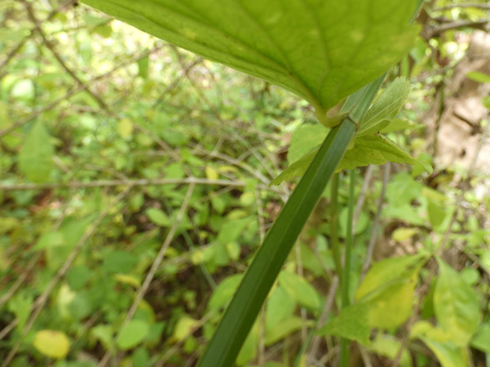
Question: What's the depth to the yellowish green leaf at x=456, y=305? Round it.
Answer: approximately 31 cm

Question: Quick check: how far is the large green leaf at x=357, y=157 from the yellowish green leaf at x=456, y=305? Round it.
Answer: approximately 24 cm

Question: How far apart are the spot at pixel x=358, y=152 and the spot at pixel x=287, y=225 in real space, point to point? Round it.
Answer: approximately 4 cm

